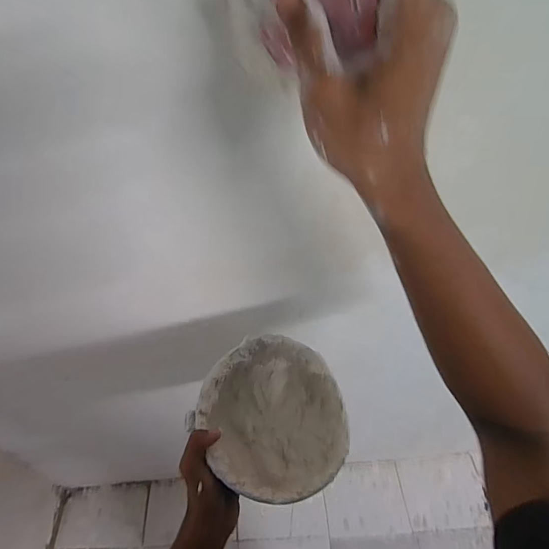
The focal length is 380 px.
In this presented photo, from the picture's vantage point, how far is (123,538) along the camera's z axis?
1.23m

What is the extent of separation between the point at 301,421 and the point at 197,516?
0.576 feet

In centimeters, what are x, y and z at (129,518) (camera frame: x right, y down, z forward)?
(-47.2, 79.0, 125.8)

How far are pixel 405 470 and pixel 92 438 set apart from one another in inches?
41.05

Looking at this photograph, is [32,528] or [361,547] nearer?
[32,528]

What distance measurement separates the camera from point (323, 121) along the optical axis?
0.609 ft

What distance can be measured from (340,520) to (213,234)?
1233mm

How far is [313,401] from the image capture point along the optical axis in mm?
538

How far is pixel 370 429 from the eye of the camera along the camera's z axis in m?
1.42

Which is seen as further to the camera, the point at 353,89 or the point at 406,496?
the point at 406,496

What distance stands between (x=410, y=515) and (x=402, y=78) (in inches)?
59.50

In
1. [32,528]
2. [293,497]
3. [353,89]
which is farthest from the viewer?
[32,528]

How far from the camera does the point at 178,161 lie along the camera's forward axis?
1.268ft

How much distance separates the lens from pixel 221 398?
0.52 meters

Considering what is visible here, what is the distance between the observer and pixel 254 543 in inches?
48.98

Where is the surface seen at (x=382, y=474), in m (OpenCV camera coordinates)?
(0.389, 0.716, 1.382)

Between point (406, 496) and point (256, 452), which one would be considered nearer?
point (256, 452)

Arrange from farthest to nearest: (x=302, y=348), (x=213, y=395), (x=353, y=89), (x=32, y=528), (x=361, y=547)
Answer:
(x=361, y=547)
(x=32, y=528)
(x=302, y=348)
(x=213, y=395)
(x=353, y=89)

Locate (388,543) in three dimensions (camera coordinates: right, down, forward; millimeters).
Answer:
(375, 878, 1273)

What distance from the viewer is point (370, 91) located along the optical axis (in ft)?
0.57

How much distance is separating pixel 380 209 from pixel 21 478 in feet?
3.83

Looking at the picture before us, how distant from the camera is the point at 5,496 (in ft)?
3.04

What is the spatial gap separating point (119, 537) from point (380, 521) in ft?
2.81
